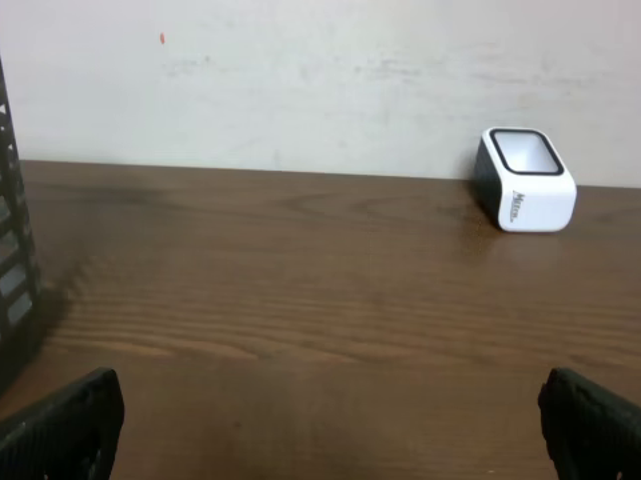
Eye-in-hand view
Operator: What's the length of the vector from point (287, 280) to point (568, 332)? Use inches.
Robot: Roughly 9 inches in a straight line.
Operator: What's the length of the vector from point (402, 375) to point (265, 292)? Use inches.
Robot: Roughly 5 inches in a straight line.
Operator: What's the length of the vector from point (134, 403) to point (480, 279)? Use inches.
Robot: Roughly 12 inches in a straight line.
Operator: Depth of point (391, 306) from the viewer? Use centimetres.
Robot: Point (391, 306) sits about 37 centimetres away.
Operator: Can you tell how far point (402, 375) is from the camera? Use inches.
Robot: 12 inches from the camera.
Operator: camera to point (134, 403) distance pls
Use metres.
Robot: It's roughly 0.28 metres from the lens.
